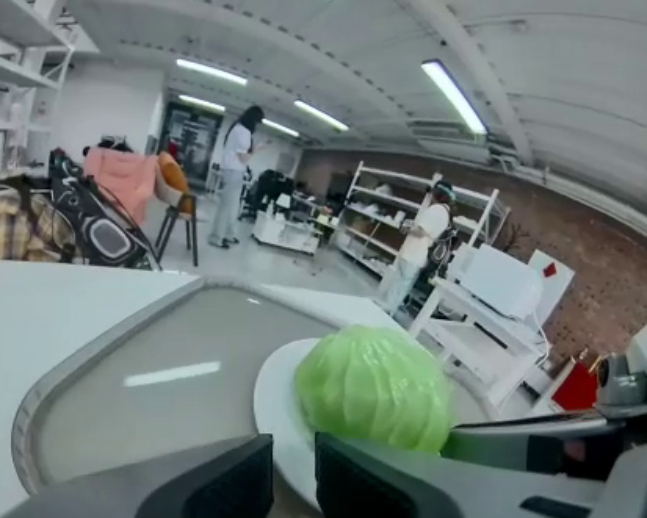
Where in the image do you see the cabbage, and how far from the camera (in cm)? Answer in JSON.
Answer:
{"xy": [372, 392], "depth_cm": 10.1}

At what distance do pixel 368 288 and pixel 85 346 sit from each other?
3.538 m

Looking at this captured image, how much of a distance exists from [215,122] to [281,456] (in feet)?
22.202

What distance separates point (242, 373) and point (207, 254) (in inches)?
97.74

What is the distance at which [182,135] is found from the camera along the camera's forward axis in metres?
5.123

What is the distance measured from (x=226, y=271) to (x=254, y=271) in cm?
32.7

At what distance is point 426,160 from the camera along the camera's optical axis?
14.183ft

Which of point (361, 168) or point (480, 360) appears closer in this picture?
point (480, 360)

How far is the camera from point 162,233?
2115mm

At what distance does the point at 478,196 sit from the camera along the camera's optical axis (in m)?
2.951

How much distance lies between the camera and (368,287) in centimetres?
361.1

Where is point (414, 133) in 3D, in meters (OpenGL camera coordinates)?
(1.550, 2.180, -3.922)

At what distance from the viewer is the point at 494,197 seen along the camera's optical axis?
111.46 inches

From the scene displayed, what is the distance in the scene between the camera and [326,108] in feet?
16.078

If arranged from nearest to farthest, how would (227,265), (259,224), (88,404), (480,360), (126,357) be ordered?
1. (88,404)
2. (126,357)
3. (480,360)
4. (227,265)
5. (259,224)

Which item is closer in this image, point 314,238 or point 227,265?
point 227,265

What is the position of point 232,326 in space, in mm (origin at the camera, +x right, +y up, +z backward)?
(-79, -57, -189)

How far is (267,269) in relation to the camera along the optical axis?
2.587m
